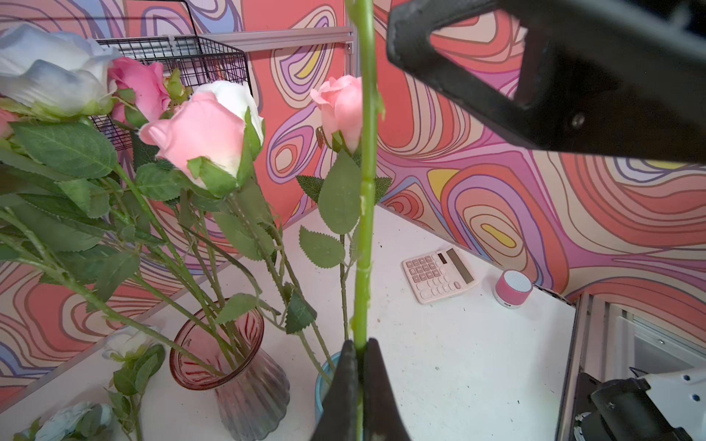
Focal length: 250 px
[request] Using the usual image convention with the origin at the top-left corner, which has a greater row index: the leaf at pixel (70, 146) or the pink calculator?
[reply] the pink calculator
[request] If you subtract the horizontal image position of the pink calculator from that of the leaf, measured from the left edge, is the result positive?
[reply] no
[request] If someone said the pink calculator is to the right of the leaf in this photo, would they be wrong?
[reply] no
[request] To bring the camera into contact with one of the pink calculator or the leaf, which needs less travel?
[reply] the leaf
[request] Which of the pink calculator or the leaf would a wiper moving upward from the image's bottom border reach sooner?
[reply] the pink calculator
